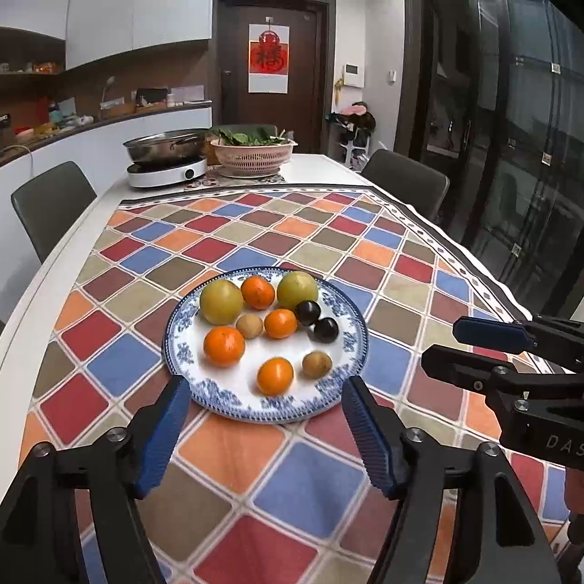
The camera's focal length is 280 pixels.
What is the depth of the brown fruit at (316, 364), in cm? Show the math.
Actual size ≈ 3.0 cm
Edge pixels: (302, 372), (330, 358)
Apparent size = √((330 - 302)² + (372 - 358)²) = 31 px
Distance = focal length × actual size / apparent size = 280 × 3.0 / 31 = 27.1 cm
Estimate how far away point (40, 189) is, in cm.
57.8
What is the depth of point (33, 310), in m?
0.324
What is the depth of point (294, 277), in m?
0.311
